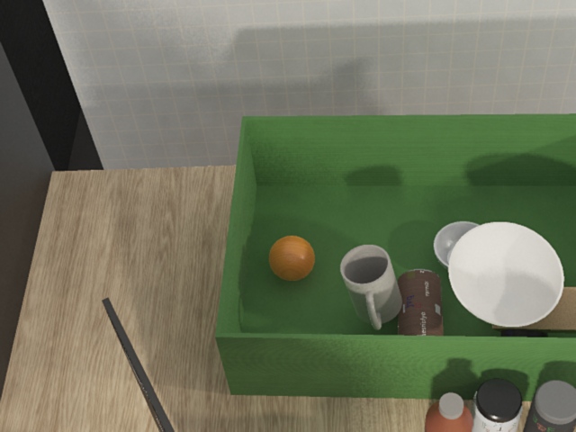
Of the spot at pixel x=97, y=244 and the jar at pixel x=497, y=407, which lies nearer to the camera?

the jar at pixel x=497, y=407

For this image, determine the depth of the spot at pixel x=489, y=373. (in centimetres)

127 centimeters

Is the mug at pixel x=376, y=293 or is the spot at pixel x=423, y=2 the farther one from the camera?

the spot at pixel x=423, y=2

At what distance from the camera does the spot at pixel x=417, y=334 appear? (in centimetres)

133 centimeters

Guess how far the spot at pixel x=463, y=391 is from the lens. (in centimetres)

132 centimeters

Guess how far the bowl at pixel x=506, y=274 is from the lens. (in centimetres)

134 centimeters

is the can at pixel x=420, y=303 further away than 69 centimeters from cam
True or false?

true

